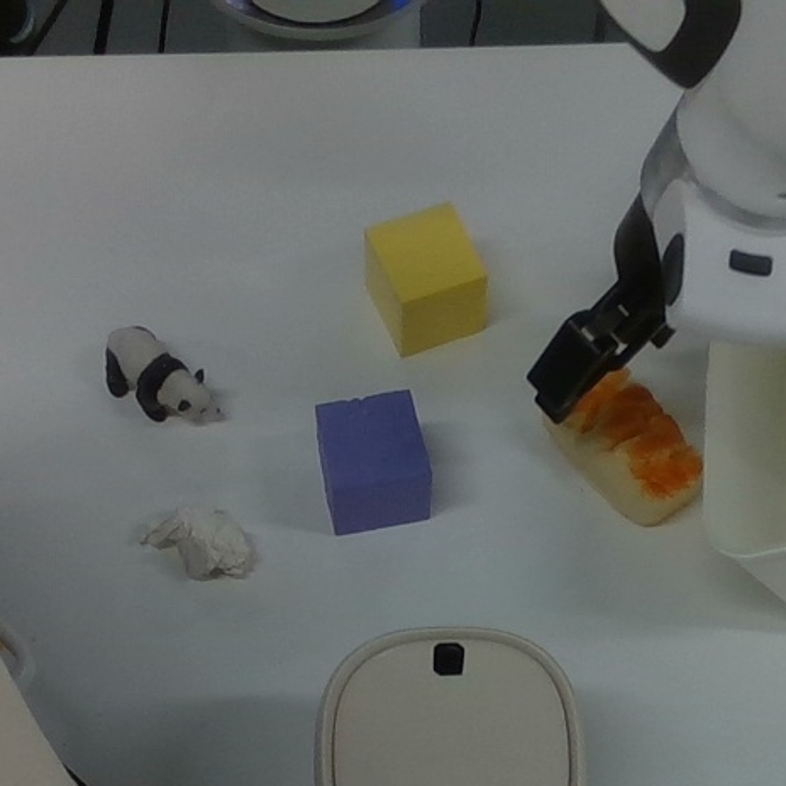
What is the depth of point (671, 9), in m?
0.651
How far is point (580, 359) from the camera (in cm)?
80.4
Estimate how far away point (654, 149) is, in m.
0.737
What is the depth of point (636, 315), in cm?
80.3
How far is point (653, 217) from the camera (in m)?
0.759
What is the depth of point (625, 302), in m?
0.802
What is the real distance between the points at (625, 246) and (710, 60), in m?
0.132
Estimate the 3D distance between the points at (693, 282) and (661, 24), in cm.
11.4
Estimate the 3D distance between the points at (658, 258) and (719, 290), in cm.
7.1
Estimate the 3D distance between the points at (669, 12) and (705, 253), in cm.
10.8
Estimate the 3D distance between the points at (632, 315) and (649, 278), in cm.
3.0
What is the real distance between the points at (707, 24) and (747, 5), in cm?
2.0
